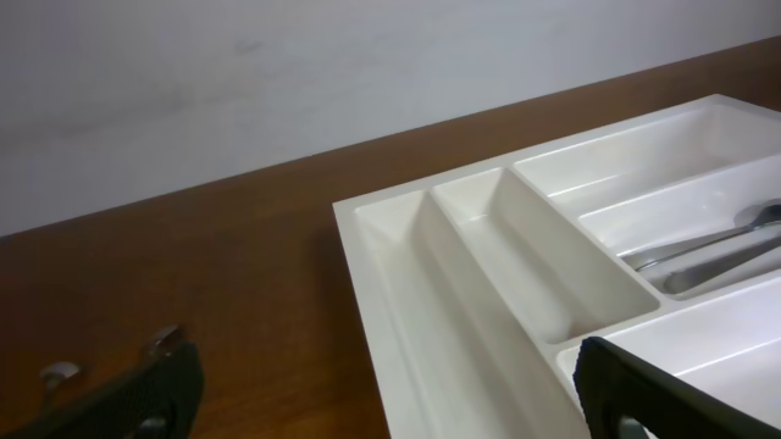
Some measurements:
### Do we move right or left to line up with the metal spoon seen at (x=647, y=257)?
I'm going with right.

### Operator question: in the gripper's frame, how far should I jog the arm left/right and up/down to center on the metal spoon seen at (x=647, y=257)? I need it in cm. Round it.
Move the gripper 21 centimetres right and 9 centimetres down.

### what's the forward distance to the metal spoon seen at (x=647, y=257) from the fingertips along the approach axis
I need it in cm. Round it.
About 20 centimetres along the axis.

